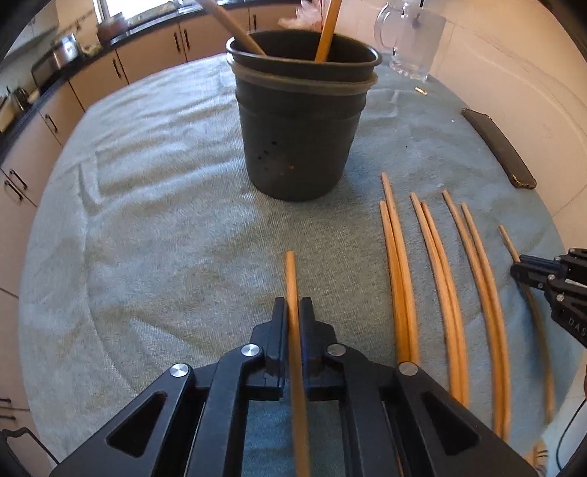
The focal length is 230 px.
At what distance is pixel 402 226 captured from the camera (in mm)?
154

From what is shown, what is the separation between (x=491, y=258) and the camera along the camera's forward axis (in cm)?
14.4

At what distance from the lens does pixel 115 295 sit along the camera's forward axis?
0.397 feet

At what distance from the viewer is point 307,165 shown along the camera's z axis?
0.420ft

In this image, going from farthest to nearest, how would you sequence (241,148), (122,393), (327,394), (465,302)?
(241,148) > (465,302) > (122,393) > (327,394)

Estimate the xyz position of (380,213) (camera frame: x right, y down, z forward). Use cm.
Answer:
(6.3, -1.9, 15.8)

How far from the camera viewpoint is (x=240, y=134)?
19.3 cm

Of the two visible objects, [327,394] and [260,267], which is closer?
[327,394]

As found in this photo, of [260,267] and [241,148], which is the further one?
[241,148]

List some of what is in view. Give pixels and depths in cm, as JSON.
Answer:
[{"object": "wooden chopstick", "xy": [291, 279], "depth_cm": 13.1}, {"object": "dark utensil holder", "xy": [301, 133], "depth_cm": 10.6}]

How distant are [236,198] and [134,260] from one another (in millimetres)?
87

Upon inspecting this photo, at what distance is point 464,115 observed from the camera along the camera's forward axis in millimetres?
258

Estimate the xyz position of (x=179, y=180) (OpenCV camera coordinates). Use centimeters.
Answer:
(-9.2, -4.7, 16.7)

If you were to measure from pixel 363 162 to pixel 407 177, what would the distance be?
4.1 cm

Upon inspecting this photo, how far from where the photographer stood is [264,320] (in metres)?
0.122

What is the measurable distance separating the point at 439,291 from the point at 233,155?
0.187 m

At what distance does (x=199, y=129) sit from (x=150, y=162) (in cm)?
5.8

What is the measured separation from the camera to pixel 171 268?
133 millimetres
